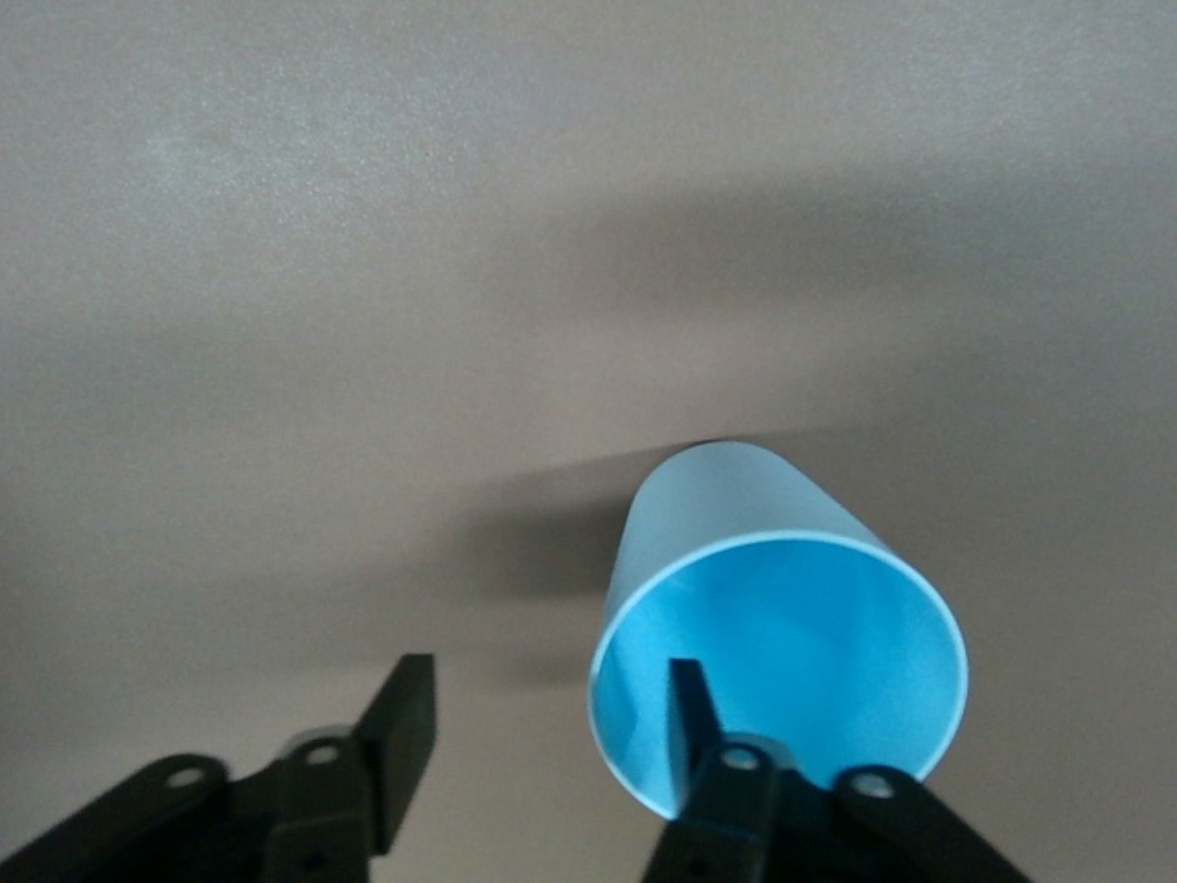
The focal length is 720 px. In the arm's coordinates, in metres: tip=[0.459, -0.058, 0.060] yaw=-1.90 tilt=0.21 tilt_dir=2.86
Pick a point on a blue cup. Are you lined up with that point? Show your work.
Blue cup: at (828, 648)
Going straight down, the gripper lands at: (559, 579)
Gap right in the picture ≈ 0.073 m
Gap up in the picture ≈ -0.001 m
Picture right, in the arm's axes = (cos(yaw), sin(yaw)) = (cos(-1.90), sin(-1.90)) = (-0.323, -0.946)
Picture up, in the arm's axes = (-sin(yaw), cos(yaw)) = (0.946, -0.323)
Move = gap right · picture right + gap up · picture up = 0.073 · (-0.323, -0.946) + (-0.001) · (0.946, -0.323) = (-0.025, -0.069) m
Goal = tip + move = (0.459, -0.058) + (-0.025, -0.069) = (0.434, -0.127) m
Distance to move = √((-0.025)² + (-0.069)²) = 0.073 m
Lined up (within 0.02 m)? 0.073 ≥ 0.02, so no
